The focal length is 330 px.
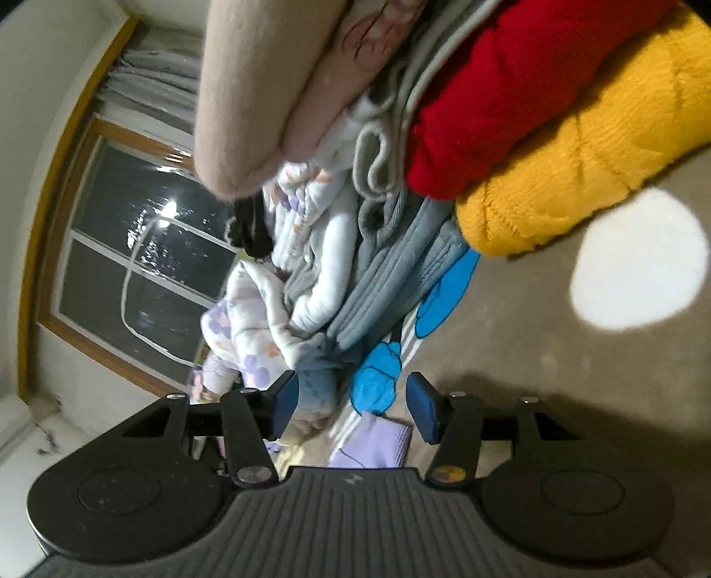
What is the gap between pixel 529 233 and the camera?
0.464 feet

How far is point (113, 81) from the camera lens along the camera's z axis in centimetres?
133.5

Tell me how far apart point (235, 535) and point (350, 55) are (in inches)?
5.94

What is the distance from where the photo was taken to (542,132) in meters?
0.113

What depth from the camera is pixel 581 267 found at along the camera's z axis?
0.119 m

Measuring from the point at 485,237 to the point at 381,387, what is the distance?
0.525 feet

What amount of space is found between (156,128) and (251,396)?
2072mm

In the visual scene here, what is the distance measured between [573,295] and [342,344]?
0.237 m

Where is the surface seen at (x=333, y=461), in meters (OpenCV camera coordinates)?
(-0.017, 0.150, 0.282)

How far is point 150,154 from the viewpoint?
5.229 ft

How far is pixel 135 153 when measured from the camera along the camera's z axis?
159.1cm

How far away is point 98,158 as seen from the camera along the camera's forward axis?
1.546 meters

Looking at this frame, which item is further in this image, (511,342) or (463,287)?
(463,287)

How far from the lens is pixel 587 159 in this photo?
100 millimetres

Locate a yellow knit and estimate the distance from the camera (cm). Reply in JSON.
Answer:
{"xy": [577, 155], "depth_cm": 10.3}

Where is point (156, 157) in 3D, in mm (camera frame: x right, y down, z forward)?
(-1165, -850, 1596)

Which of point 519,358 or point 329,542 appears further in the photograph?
point 519,358

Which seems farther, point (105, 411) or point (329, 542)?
point (105, 411)
